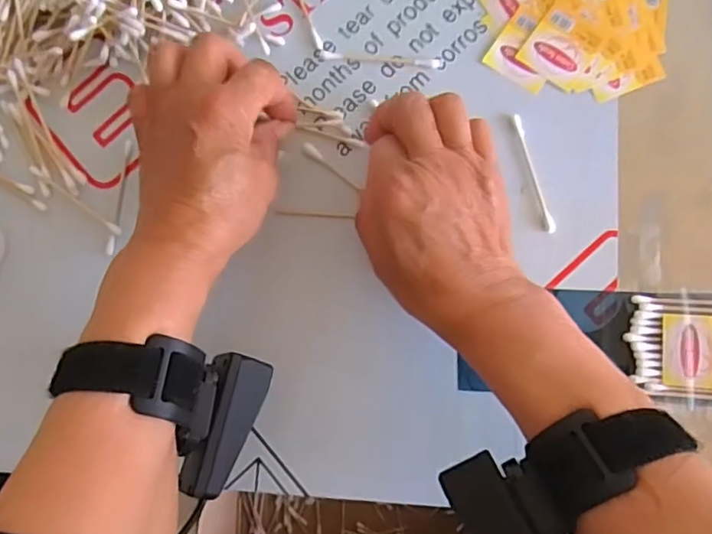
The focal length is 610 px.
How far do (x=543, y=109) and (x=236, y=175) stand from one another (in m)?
0.190

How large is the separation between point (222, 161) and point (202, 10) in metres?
0.142

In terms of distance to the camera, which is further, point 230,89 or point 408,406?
point 408,406

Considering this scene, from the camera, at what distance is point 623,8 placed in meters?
0.365

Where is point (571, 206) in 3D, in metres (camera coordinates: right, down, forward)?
(0.126, -0.036, 0.356)

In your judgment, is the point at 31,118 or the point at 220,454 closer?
the point at 220,454

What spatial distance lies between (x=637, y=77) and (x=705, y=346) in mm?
161

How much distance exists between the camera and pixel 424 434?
1.156ft

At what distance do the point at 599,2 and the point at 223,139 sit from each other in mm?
243

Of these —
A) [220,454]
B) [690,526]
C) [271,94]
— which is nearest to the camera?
[690,526]

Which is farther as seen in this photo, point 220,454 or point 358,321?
point 358,321

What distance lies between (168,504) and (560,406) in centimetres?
17.0

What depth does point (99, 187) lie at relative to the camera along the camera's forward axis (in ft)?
1.249

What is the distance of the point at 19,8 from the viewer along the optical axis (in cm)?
37.2

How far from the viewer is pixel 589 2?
365 millimetres

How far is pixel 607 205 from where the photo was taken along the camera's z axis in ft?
1.164

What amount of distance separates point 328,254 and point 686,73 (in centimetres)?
23.8

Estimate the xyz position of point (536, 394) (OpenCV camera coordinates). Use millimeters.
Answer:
(79, 56, 265)

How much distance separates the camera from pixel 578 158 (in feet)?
1.174

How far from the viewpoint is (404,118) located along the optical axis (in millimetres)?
319

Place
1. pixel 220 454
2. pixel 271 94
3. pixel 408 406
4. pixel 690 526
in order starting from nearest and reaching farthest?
pixel 690 526 → pixel 220 454 → pixel 271 94 → pixel 408 406

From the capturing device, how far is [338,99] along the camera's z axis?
1.233 feet

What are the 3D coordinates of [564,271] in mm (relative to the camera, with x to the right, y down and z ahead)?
(121, 3, 352)
